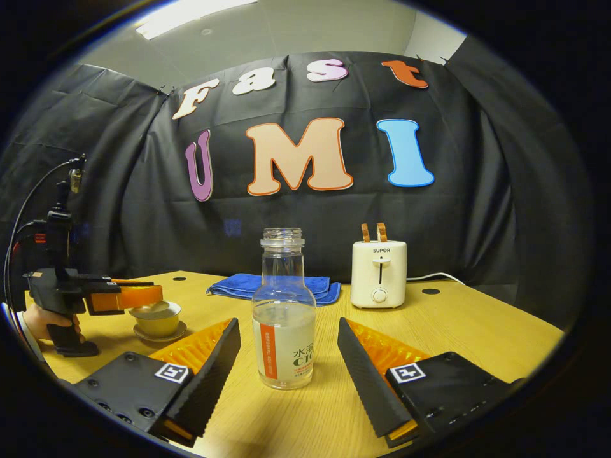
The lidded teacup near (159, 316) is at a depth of 219 millimetres.
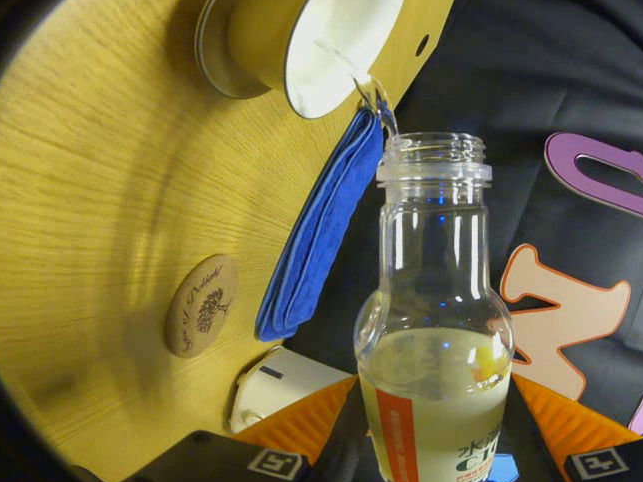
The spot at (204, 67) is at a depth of 123 millimetres.
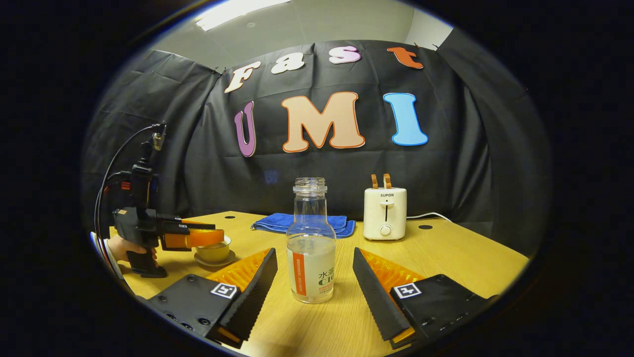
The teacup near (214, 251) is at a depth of 232 millimetres.
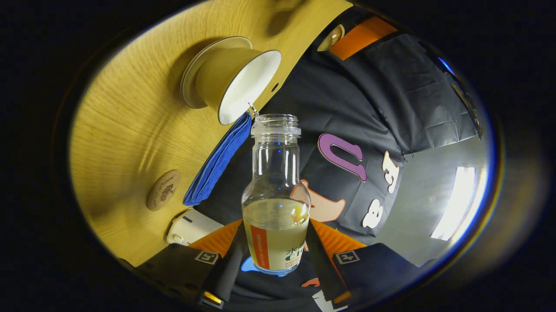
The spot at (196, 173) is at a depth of 344 millimetres.
